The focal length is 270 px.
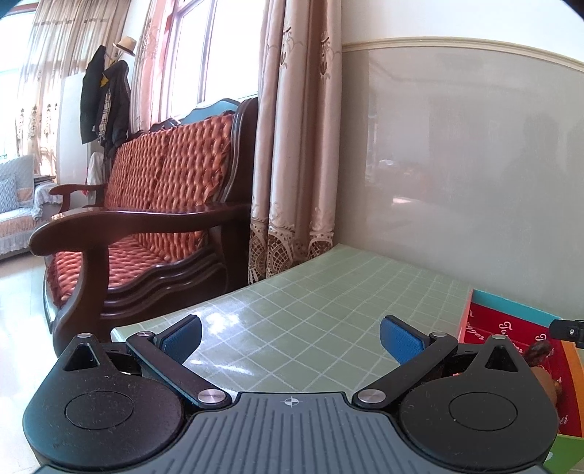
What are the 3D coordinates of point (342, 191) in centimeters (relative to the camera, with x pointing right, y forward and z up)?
(13.2, 69.4, 15.9)

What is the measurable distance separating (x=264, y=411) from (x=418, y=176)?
61.4 centimetres

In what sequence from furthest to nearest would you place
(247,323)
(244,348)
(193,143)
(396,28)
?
(193,143)
(396,28)
(247,323)
(244,348)

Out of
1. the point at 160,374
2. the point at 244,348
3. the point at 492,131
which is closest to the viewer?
the point at 160,374

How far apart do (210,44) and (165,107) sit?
62.2 cm

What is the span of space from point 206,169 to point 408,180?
0.57 metres

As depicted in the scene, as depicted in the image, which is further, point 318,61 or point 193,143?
point 193,143

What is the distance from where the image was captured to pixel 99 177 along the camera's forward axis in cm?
170.6

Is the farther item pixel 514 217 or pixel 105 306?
pixel 105 306

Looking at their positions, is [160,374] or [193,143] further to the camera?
[193,143]

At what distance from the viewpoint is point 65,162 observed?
1.91m

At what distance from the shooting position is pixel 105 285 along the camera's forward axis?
0.49 m

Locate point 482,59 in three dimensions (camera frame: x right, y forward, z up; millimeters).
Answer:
(422, 371, 426)

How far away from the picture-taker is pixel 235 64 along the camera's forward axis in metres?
1.01

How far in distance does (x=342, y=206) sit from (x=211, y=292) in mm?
425

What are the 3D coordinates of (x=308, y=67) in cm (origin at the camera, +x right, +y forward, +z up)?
(4.1, 55.2, 44.8)

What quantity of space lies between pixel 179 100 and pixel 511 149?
67.22 inches

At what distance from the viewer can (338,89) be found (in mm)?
565

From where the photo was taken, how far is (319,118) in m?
0.60

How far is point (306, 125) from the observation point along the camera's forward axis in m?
0.60

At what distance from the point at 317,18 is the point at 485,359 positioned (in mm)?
774

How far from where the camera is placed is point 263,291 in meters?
0.40

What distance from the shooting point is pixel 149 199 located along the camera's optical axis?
1045 millimetres
